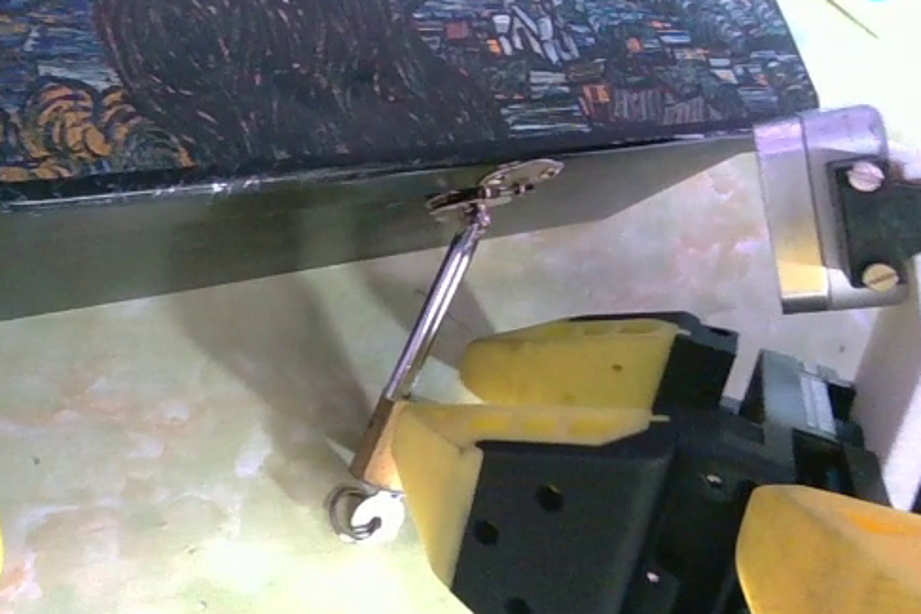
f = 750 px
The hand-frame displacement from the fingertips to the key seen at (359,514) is 0.002 m left, 0.095 m down and 0.076 m forward.
